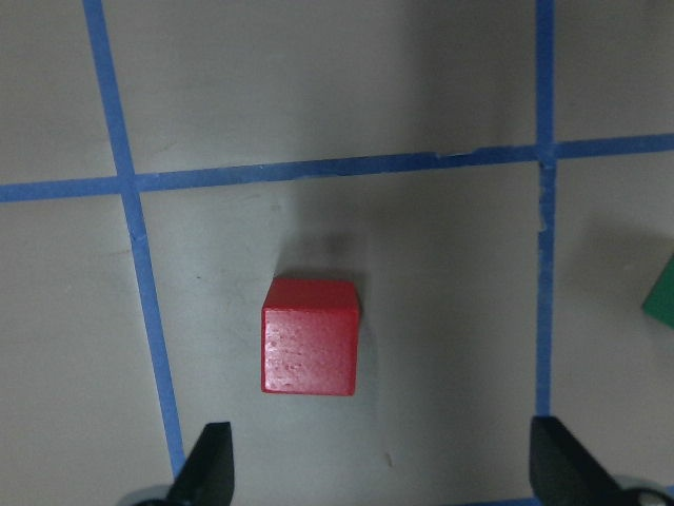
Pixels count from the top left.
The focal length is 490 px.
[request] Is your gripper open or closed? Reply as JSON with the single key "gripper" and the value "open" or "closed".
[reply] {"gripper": "open"}
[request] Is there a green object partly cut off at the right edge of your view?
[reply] Yes, there is.
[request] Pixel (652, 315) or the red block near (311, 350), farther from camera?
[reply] pixel (652, 315)
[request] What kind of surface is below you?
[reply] A flat grey surface with blue grid lines.
